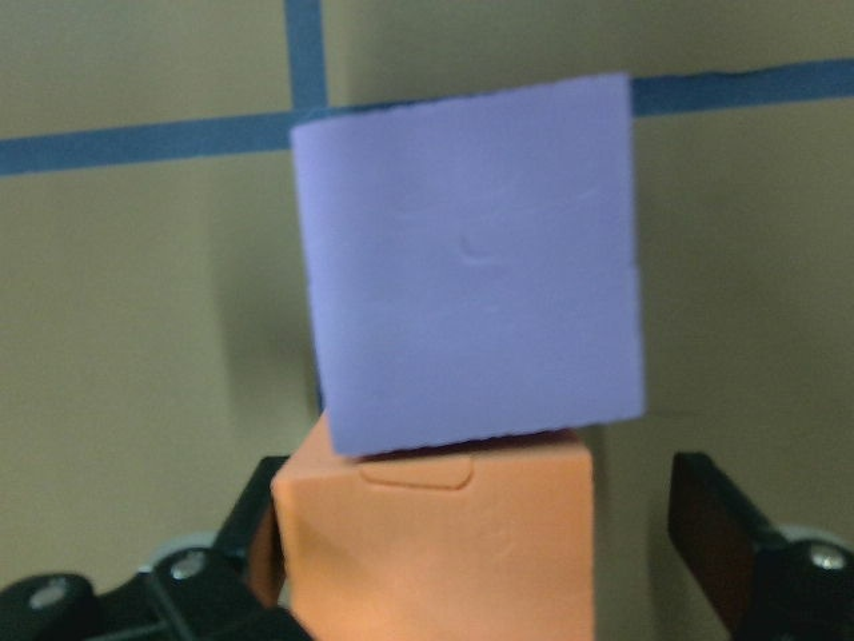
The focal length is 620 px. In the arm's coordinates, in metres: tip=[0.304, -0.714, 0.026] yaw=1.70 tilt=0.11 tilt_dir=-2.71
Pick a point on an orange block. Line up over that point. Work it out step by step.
Orange block: pixel (441, 548)
Going straight down, the gripper lands at: (482, 470)
Gap right in the image ≈ -0.008 m
Gap up in the image ≈ -0.001 m
Image right, in the arm's axes = (cos(yaw), sin(yaw)) = (cos(1.70), sin(1.70)) = (-0.129, 0.992)
Image up, in the arm's axes = (-sin(yaw), cos(yaw)) = (-0.992, -0.129)
Move = gap right × image right + gap up × image up = -0.008 × (-0.129, 0.992) + (-0.001) × (-0.992, -0.129) = (0.002, -0.008) m
New position = tip + move = (0.304, -0.714) + (0.002, -0.008) = (0.306, -0.722) m
Length of the move = √(0.002² + (-0.008)²) = 0.008 m
Lined up before the move (within 0.02 m)? 0.008 < 0.02, so yes
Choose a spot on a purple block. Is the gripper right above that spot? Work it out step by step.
Purple block: pixel (467, 261)
Going straight down, the gripper lands at: (482, 470)
Gap right in the image ≈ -0.003 m
Gap up in the image ≈ 0.054 m
Image right, in the arm's axes = (cos(yaw), sin(yaw)) = (cos(1.70), sin(1.70)) = (-0.129, 0.992)
Image up, in the arm's axes = (-sin(yaw), cos(yaw)) = (-0.992, -0.129)
Move = gap right × image right + gap up × image up = -0.003 × (-0.129, 0.992) + 0.054 × (-0.992, -0.129) = (-0.053, -0.010) m
New position = tip + move = (0.304, -0.714) + (-0.053, -0.010) = (0.251, -0.724) m
Length of the move = √((-0.053)² + (-0.010)²) = 0.054 m
Lined up (within 0.02 m)? 0.054 ≥ 0.02, so no
